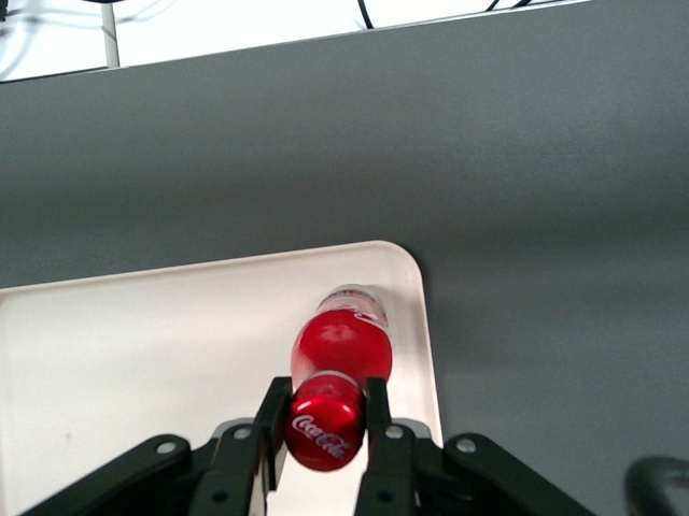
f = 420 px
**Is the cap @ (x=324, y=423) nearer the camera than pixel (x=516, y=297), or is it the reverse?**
It looks like the cap @ (x=324, y=423) is nearer.

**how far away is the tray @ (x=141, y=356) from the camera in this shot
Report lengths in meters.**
Its depth is about 0.341 m.

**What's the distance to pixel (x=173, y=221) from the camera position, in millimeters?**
Somewhere near 346 mm.

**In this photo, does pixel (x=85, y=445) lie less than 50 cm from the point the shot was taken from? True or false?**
true

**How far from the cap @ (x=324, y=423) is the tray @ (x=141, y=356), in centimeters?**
27.3 cm

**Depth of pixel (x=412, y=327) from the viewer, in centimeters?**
Estimated at 33.4 cm.

